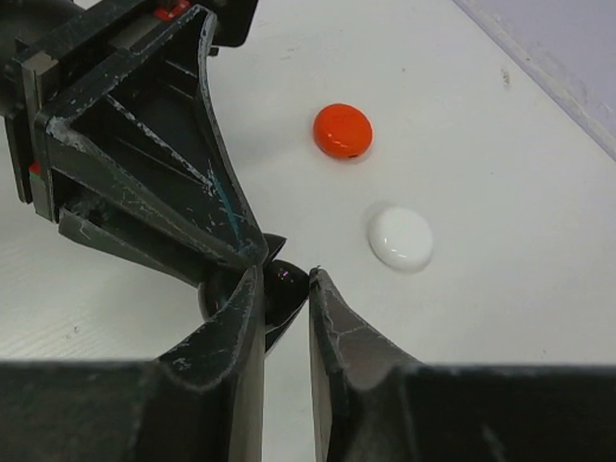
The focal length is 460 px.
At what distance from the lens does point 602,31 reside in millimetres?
442

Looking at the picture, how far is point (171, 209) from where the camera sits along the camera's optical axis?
15.3 cm

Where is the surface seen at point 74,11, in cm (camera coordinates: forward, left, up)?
(17.5, 9.1, 8.5)

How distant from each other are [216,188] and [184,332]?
0.458 feet

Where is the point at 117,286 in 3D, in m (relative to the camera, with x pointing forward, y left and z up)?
(0.277, 0.115, -0.033)

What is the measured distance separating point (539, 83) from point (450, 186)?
0.208 metres

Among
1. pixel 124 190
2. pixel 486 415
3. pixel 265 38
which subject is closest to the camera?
pixel 486 415

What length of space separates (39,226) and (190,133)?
162 mm

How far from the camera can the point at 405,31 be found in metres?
0.478

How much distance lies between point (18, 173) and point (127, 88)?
0.051 metres

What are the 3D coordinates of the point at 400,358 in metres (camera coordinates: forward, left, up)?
(0.079, -0.016, -0.022)

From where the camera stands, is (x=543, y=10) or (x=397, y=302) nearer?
(x=397, y=302)

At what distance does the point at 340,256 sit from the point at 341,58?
8.04 inches

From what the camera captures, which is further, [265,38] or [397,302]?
[265,38]

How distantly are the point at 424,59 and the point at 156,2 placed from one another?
339 millimetres

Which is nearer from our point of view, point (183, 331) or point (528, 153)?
point (183, 331)

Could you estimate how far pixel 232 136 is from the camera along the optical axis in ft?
1.155

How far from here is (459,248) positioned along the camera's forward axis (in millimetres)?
369

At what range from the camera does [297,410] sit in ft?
0.905

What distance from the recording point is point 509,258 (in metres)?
0.379

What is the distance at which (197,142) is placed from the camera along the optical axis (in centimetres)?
17.4

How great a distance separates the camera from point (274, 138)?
363 millimetres

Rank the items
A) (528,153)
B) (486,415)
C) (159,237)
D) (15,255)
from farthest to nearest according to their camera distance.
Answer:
(528,153) → (15,255) → (159,237) → (486,415)
